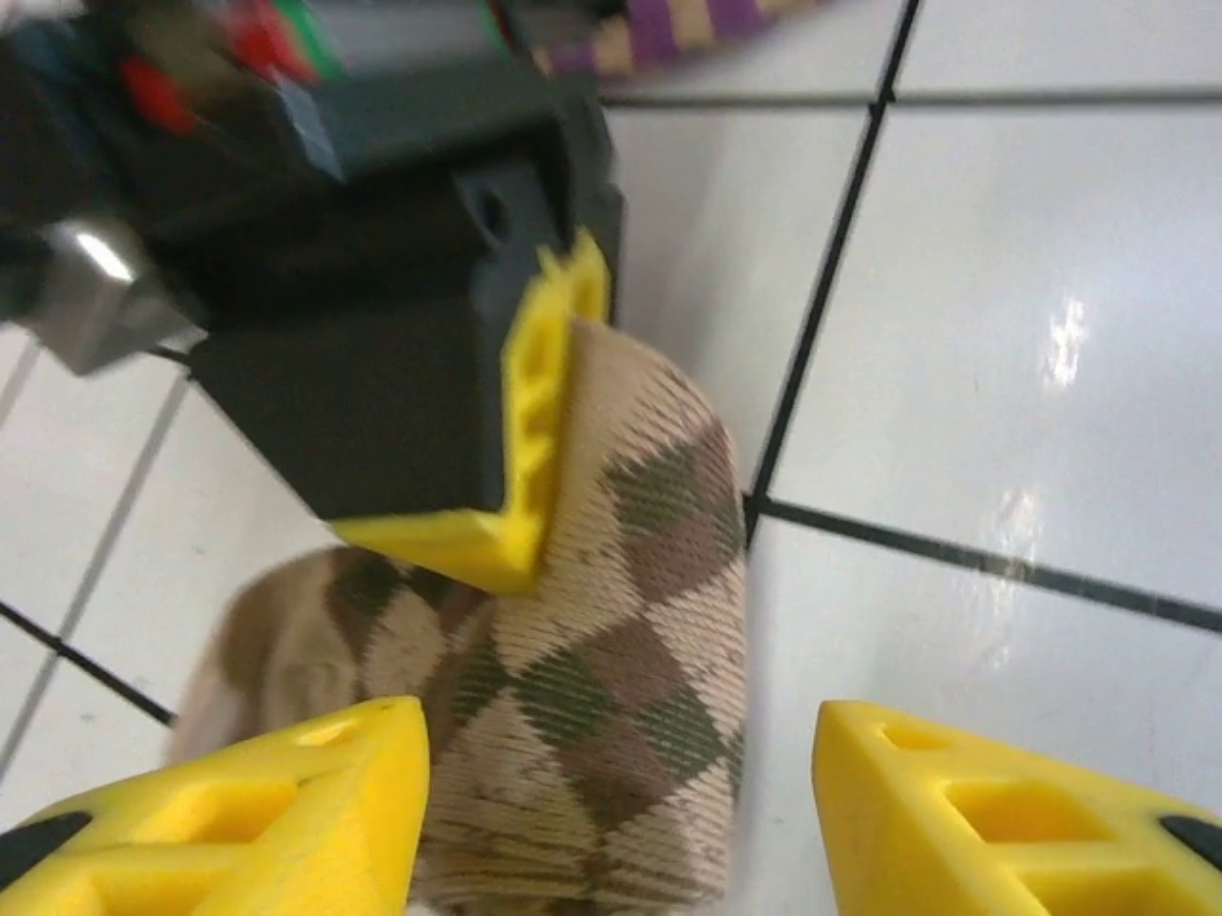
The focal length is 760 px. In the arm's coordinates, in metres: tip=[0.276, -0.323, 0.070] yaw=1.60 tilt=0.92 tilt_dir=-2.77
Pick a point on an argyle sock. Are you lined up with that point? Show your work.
Argyle sock: at (611, 649)
Where the gripper would land if lowered vertically: (677, 743)
Offset right in the picture ≈ -0.009 m
Offset up in the picture ≈ 0.013 m
Picture right, in the arm's axes = (cos(yaw), sin(yaw)) = (cos(1.60), sin(1.60)) = (-0.029, 1.000)
Picture up, in the arm's axes = (-sin(yaw), cos(yaw)) = (-1.000, -0.029)
Move = offset right * picture right + offset up * picture up = -0.009 * (-0.029, 1.000) + 0.013 * (-1.000, -0.029) = (-0.013, -0.009) m
Goal = tip + move = (0.276, -0.323) + (-0.013, -0.009) = (0.263, -0.332) m
Length of the move = sqrt((-0.013)^2 + (-0.009)^2) = 0.016 m
Lined up (within 0.02 m)? 0.016 < 0.02, so yes
